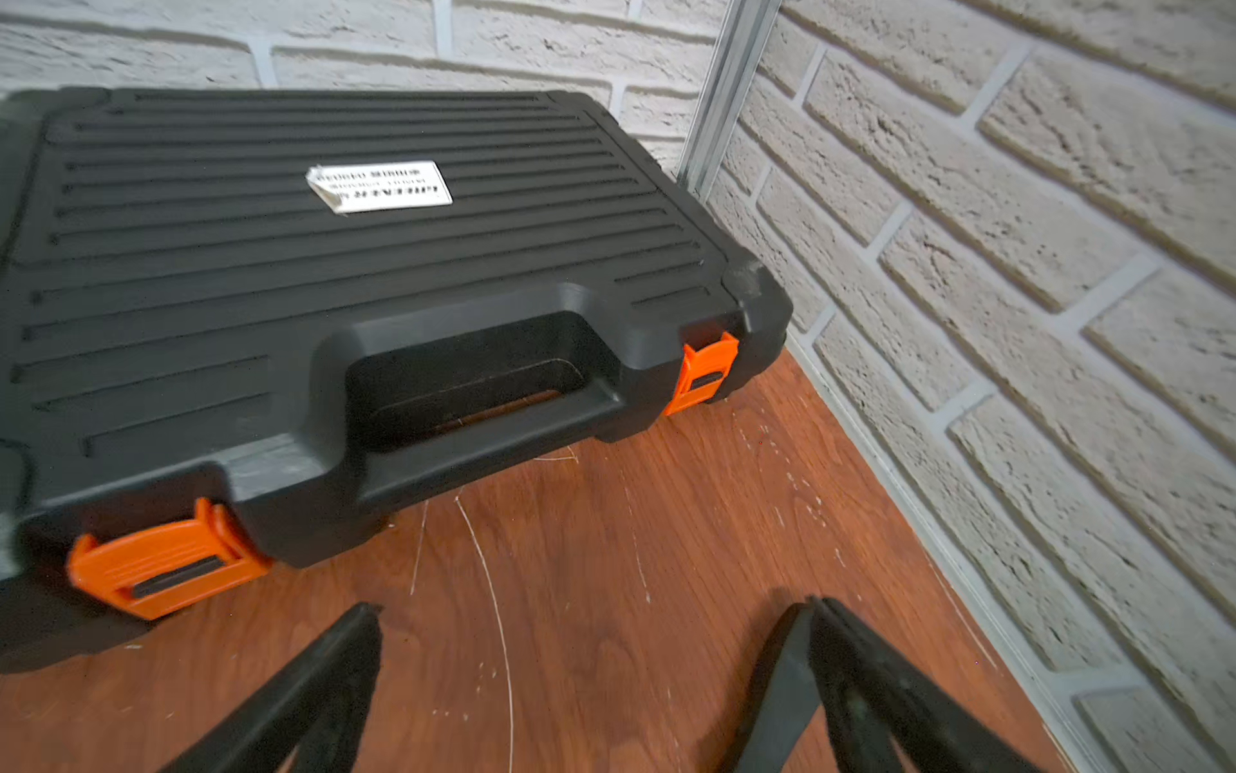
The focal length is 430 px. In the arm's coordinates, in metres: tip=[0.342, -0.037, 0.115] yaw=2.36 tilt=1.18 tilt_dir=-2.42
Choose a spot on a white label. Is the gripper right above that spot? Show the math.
White label: pixel (382, 186)
Going straight down, the gripper lands at: (555, 697)
Error right in the picture: about -0.105 m
Error up in the picture: about 0.179 m
Picture right, in the arm's axes = (cos(yaw), sin(yaw)) = (cos(2.36), sin(2.36)) = (-0.710, 0.704)
Picture up, in the arm's axes = (-sin(yaw), cos(yaw)) = (-0.704, -0.710)
Move = error right * picture right + error up * picture up = -0.105 * (-0.710, 0.704) + 0.179 * (-0.704, -0.710) = (-0.051, -0.201) m
Target = tip + move = (0.342, -0.037) + (-0.051, -0.201) = (0.291, -0.238) m
Length of the move = sqrt((-0.051)^2 + (-0.201)^2) = 0.207 m
Lined up (within 0.02 m)? 0.207 >= 0.02, so no
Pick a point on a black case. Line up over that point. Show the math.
Black case: pixel (333, 268)
Going straight down, the gripper lands at: (555, 697)
Error right in the picture: about -0.106 m
Error up in the picture: about 0.121 m
Picture right, in the arm's axes = (cos(yaw), sin(yaw)) = (cos(2.36), sin(2.36)) = (-0.710, 0.704)
Picture up, in the arm's axes = (-sin(yaw), cos(yaw)) = (-0.704, -0.710)
Move = error right * picture right + error up * picture up = -0.106 * (-0.710, 0.704) + 0.121 * (-0.704, -0.710) = (-0.010, -0.161) m
Target = tip + move = (0.342, -0.037) + (-0.010, -0.161) = (0.332, -0.198) m
Length of the move = sqrt((-0.010)^2 + (-0.161)^2) = 0.161 m
Lined up already (within 0.02 m)? 0.161 >= 0.02, so no
